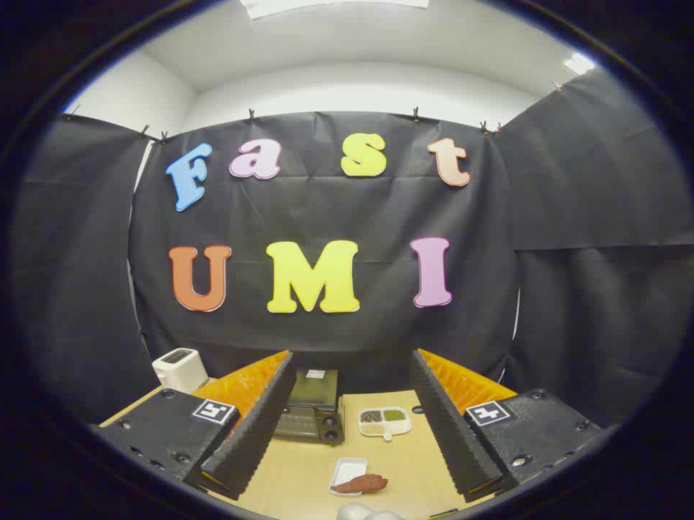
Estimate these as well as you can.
Q1. How far are the point at [473, 188] and the black toaster oven @ [309, 413] from each other (centimeters)? Use a full sentence.
A1. The segment joining the point at [473, 188] and the black toaster oven @ [309, 413] has a length of 110.1 centimeters.

Q2. how far apart the white divided dish @ [384, 422] and the white toaster @ [180, 368]
Use centimeters. Use a full sentence.
A2. As the crow flies, the white divided dish @ [384, 422] to the white toaster @ [180, 368] is 72.2 centimeters.

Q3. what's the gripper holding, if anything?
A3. It isn't holding anything.

Q4. How far is the white divided dish @ [384, 422] from me, looking through this camera (centimeters)? Use a full sentence.
A4. Looking through the camera, the white divided dish @ [384, 422] is about 54.0 centimeters away.

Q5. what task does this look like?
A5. It looks like a tabletop food-handling task, though the exact step isn't clear from this frame.

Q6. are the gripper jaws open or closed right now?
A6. The jaws are open, with a wide gap between them.

